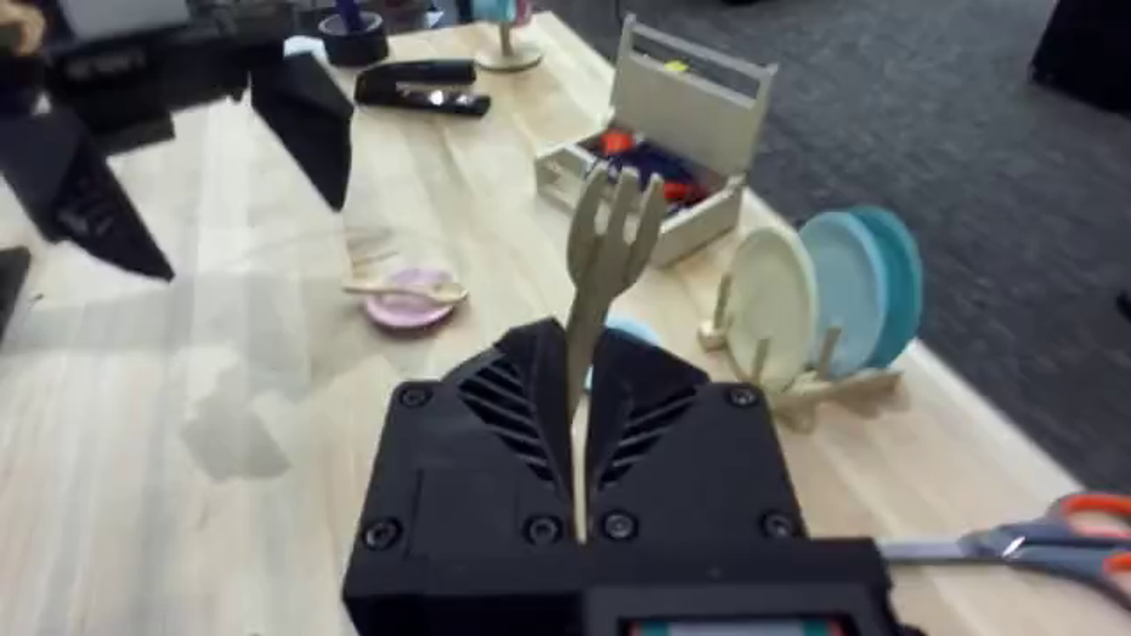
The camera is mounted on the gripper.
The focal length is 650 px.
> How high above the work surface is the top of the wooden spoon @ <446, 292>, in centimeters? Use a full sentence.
The top of the wooden spoon @ <446, 292> is 2.7 cm above the work surface.
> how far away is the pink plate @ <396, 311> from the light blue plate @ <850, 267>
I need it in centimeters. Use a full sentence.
A straight line from the light blue plate @ <850, 267> to the pink plate @ <396, 311> would be 35.7 cm long.
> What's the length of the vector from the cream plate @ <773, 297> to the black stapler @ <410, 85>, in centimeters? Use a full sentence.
The cream plate @ <773, 297> and the black stapler @ <410, 85> are 60.7 cm apart.
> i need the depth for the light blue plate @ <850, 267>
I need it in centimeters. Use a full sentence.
From the viewpoint of this photo, the light blue plate @ <850, 267> is 41.8 cm away.
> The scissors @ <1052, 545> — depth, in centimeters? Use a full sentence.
Seen from the camera, the scissors @ <1052, 545> lies at a depth of 37.1 cm.
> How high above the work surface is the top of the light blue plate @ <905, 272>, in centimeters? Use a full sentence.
Measured up from the work surface, the highest point of the light blue plate @ <905, 272> is at 11.9 cm.
